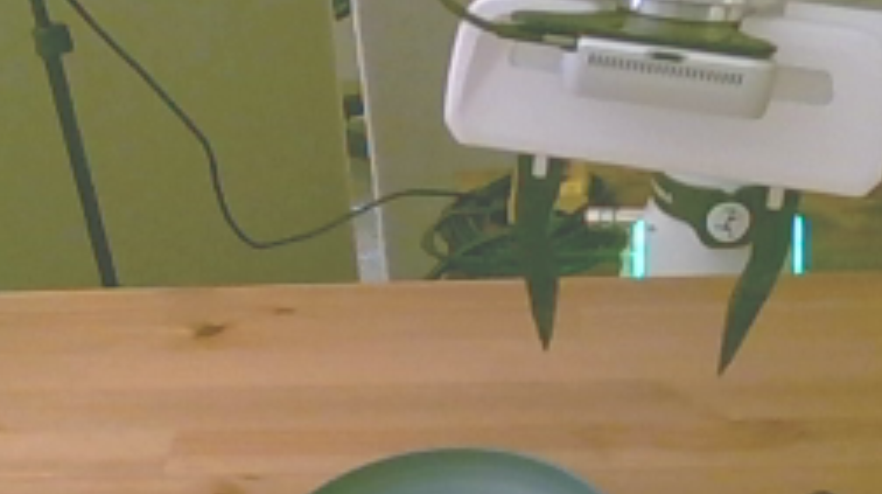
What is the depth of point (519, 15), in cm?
59.9
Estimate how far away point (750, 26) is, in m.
0.59
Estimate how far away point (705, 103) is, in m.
0.60
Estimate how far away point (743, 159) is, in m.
0.61
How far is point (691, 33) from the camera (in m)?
0.58
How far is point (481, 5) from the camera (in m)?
0.59
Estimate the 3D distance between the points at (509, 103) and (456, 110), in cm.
2.4
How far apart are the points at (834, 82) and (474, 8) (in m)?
0.16
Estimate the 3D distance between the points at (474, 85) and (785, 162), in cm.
14.3
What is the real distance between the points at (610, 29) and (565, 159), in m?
0.06
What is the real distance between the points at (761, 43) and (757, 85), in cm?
1.9
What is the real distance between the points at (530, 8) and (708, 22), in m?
0.08
